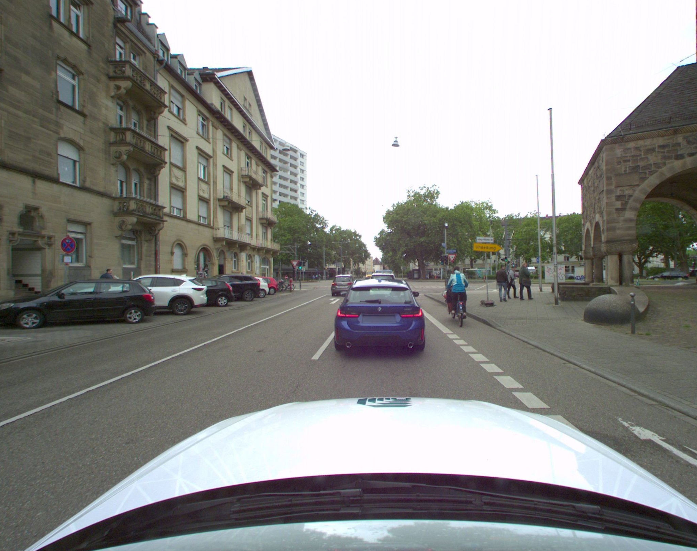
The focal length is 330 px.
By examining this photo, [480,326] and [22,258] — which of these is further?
[22,258]

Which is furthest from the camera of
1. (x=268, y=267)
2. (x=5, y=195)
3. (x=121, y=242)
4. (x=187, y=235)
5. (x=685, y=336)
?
(x=268, y=267)

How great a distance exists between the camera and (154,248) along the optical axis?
2226 cm

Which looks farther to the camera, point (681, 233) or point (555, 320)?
point (681, 233)

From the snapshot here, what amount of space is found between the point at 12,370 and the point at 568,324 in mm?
11994

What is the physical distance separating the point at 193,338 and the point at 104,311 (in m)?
4.85

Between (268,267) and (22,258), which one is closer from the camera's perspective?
(22,258)

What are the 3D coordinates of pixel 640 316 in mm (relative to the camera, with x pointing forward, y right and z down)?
(7895, 7608, 1057)

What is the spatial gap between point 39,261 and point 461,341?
18048 mm

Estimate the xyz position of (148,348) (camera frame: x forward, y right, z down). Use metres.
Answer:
(8.01, -4.48, 1.63)

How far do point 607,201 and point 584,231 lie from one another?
6.56 meters

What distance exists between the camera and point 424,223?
77.1 m

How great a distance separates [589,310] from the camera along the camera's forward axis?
27.8 ft

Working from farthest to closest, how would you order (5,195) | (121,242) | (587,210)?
(121,242) > (587,210) > (5,195)

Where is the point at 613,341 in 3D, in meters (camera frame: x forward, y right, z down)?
(6.30, 5.46, 1.35)

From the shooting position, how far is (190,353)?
7.16m

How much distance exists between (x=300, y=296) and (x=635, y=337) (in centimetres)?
2188

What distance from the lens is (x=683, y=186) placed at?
14441mm

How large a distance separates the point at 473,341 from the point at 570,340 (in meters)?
2.05

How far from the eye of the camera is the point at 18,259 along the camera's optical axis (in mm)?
15789

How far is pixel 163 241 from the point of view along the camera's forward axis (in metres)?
23.1

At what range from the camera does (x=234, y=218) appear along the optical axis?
33930mm

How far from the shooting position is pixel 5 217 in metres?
14.0
